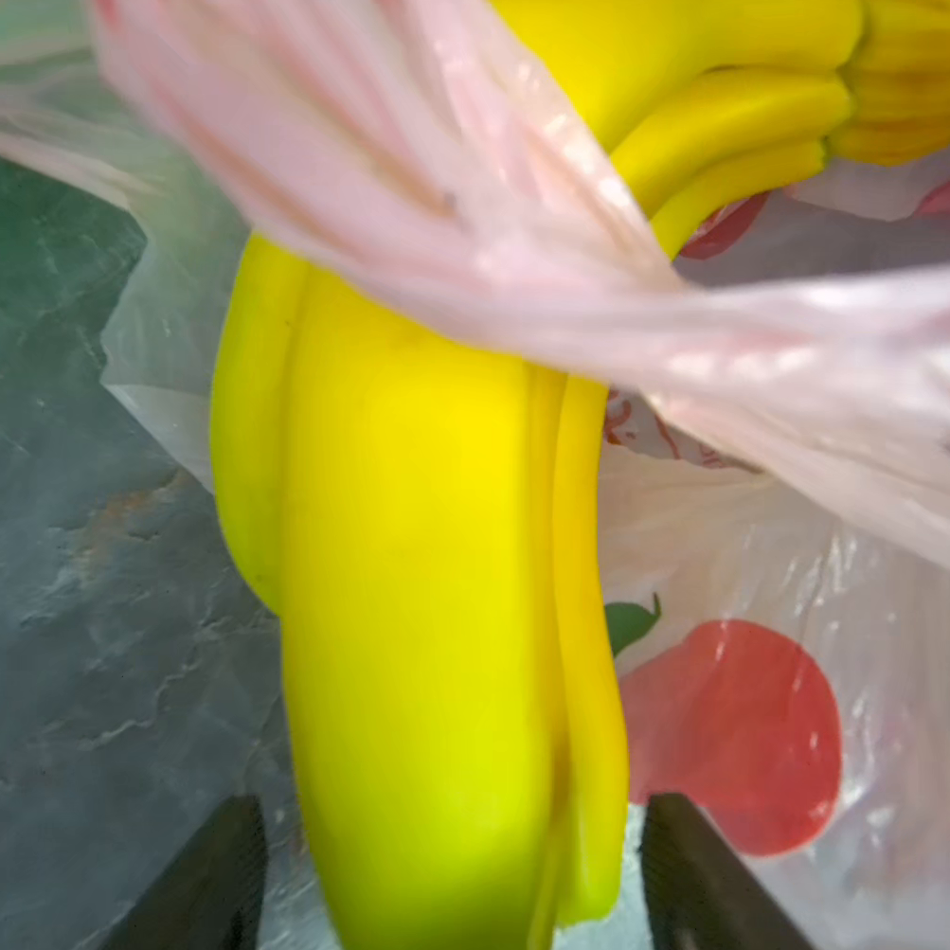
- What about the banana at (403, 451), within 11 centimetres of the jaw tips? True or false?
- true
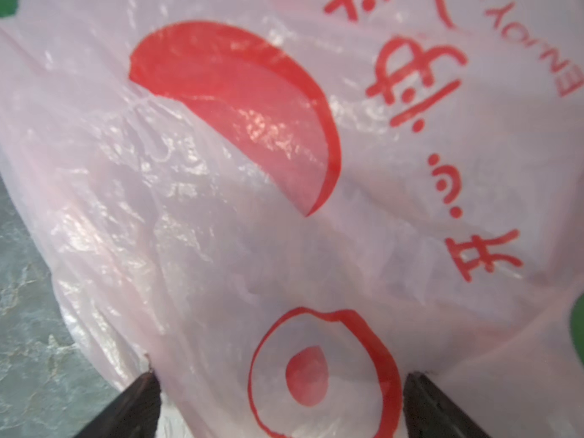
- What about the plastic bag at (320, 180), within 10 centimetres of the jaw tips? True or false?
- true
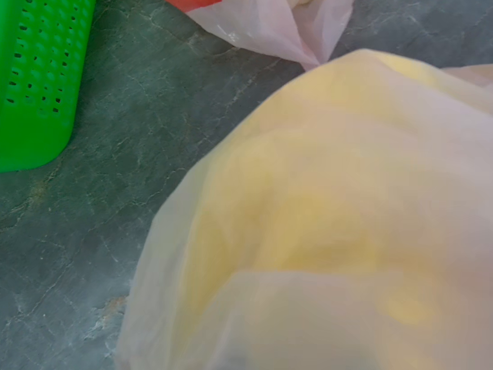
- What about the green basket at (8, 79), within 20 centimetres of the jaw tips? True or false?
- true
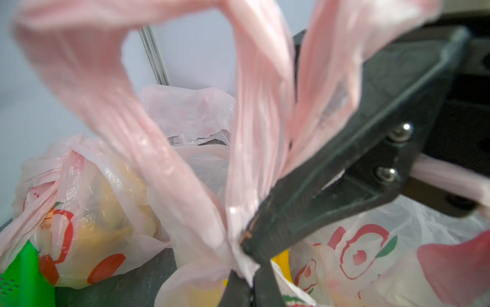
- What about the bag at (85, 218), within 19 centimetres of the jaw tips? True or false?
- false
